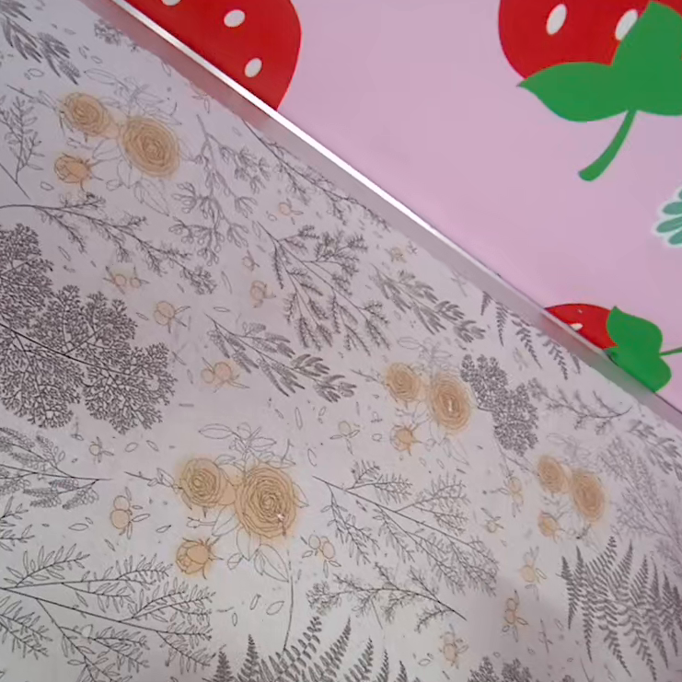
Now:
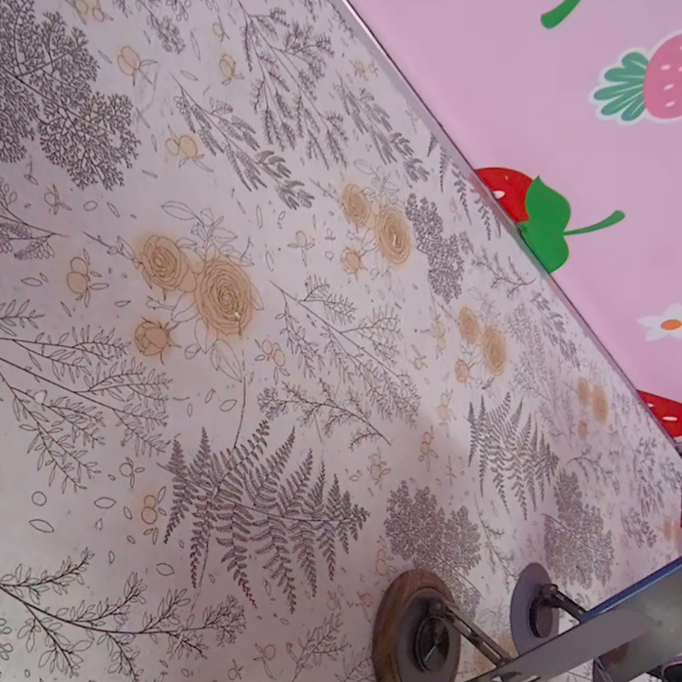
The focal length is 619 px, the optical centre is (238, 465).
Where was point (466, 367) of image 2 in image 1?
[552, 519]
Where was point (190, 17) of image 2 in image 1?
[221, 259]
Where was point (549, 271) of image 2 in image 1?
[652, 390]
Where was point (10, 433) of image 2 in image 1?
[59, 669]
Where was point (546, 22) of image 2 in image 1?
[584, 177]
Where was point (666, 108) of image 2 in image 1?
out of view
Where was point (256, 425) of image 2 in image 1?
[306, 623]
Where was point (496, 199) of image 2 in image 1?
[575, 331]
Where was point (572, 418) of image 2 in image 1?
out of view
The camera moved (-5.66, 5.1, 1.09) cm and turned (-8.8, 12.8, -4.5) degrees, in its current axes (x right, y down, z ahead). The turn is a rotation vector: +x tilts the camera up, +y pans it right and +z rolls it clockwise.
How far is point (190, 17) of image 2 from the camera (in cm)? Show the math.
Match in image 1: (221, 259)
Lens distortion: small, but non-square pixels can throw off triangulation
Depth: about 34.9 cm
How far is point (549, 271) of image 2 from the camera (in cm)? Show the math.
Match in image 1: (652, 390)
Lens distortion: small, but non-square pixels can throw off triangulation
Depth: about 64.8 cm
